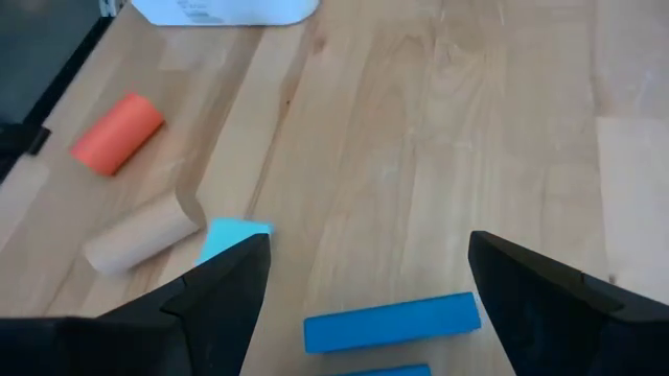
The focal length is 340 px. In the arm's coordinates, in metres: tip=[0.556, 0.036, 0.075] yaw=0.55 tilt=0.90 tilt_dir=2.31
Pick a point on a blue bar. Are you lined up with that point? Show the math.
Blue bar: at (392, 323)
Spot straight below the gripper: (391, 295)
Gap right in the picture ≈ 0.001 m
Gap up in the picture ≈ -0.016 m
Picture right, in the arm's axes = (cos(yaw), sin(yaw)) = (cos(0.55), sin(0.55)) = (0.853, 0.523)
Picture up, in the arm's axes = (-sin(yaw), cos(yaw)) = (-0.523, 0.853)
Move = gap right · picture right + gap up · picture up = 0.001 · (0.853, 0.523) + (-0.016) · (-0.523, 0.853) = (0.009, -0.013) m
Target = tip + move = (0.556, 0.036) + (0.009, -0.013) = (0.565, 0.023) m
Distance to move = √(0.009² + (-0.013)²) = 0.016 m
Lined up (within 0.02 m)? 0.016 < 0.02, so yes
